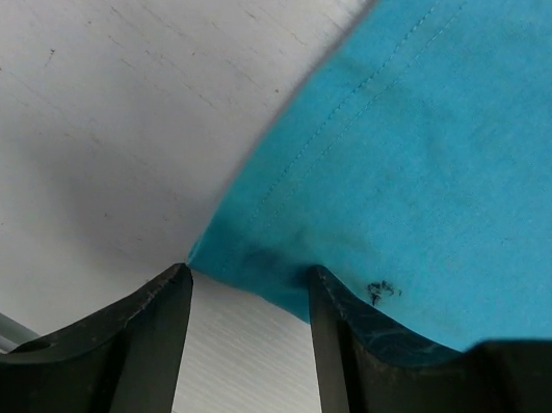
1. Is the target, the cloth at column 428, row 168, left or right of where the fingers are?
right
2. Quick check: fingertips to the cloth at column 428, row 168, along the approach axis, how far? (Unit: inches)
0.7
